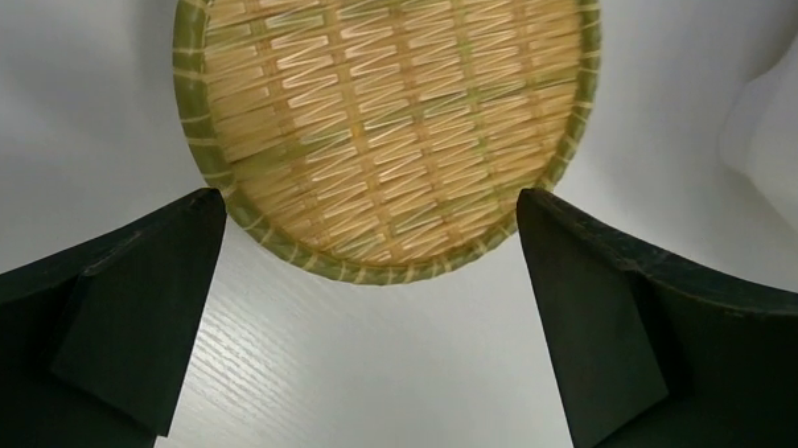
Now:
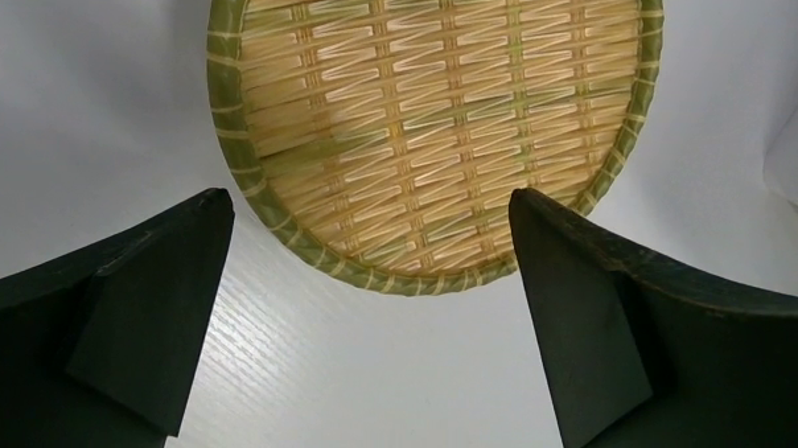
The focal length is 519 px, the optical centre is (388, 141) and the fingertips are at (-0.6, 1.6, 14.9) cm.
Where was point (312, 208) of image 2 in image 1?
[283, 207]
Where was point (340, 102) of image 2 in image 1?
[302, 107]
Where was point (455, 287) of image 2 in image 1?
[424, 274]
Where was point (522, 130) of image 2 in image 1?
[478, 123]
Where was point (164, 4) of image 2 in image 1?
[129, 29]
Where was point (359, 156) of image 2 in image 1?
[325, 156]
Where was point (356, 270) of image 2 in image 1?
[328, 263]
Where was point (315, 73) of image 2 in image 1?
[276, 82]
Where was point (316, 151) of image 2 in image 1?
[283, 154]
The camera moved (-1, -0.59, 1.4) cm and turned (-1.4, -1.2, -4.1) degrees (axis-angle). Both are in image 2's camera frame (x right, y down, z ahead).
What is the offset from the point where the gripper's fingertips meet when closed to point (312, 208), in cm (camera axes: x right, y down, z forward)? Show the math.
Match in image 1: (283, 207)
Lens distortion: small
Without the rotation = (283, 207) rotated by (1.4, 1.2, 4.1) degrees = (291, 187)
Parallax in x = 291 - 312 = -21 px
Pixels from centre = 291 - 388 = -97 px
Depth = (focal length × move right - pixels from centre × move ahead) / parallax = (519 × (-1) - (-97) × 1.4) / (-21) = (-519 - (-135.8)) / (-21) = -383.2 / (-21) = 18.2 cm
Right of the camera = (x - centre x) × depth / focal length = (312 - 388) × 18.2 / 519 = -2.7 cm
Down from the camera = (y - centre y) × depth / focal length = (208 - 141) × 18.2 / 519 = 2.3 cm
From the fingertips = (right, down, depth) - fingertips = (-2.7, 2.3, 18.2) - (-0.6, 1.6, 14.9) = (-2.1, 0.7, 3.3) cm
Would closing now pinch that exact spot? no
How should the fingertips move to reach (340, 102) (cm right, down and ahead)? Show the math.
Match in image 1: (302, 107)
Lens distortion: small
Without the rotation = (302, 107) rotated by (1.4, 1.2, 4.1) degrees = (316, 89)
Parallax in x = 316 - 340 = -24 px
Pixels from centre = 316 - 388 = -72 px
Depth = (focal length × move right - pixels from centre × move ahead) / parallax = (519 × (-1) - (-72) × 1.4) / (-24) = (-519 - (-100.8)) / (-24) = -418.2 / (-24) = 17.4 cm
Right of the camera = (x - centre x) × depth / focal length = (340 - 388) × 17.4 / 519 = -1.6 cm
Down from the camera = (y - centre y) × depth / focal length = (102 - 141) × 17.4 / 519 = -1.3 cm
From the fingertips = (right, down, depth) - fingertips = (-1.6, -1.3, 17.4) - (-0.6, 1.6, 14.9) = (-1.0, -2.9, 2.5) cm
Would closing now pinch that exact spot? no
